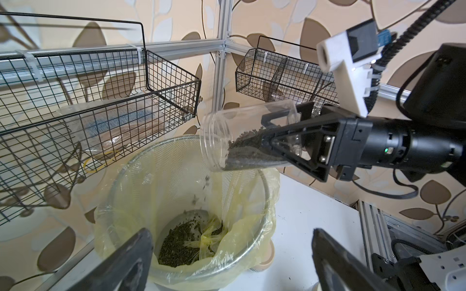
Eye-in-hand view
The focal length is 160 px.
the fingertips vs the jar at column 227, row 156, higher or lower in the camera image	lower
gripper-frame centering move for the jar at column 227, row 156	left by 0.3in, down by 0.9in
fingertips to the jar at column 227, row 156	5.1in
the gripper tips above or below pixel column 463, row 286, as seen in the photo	above
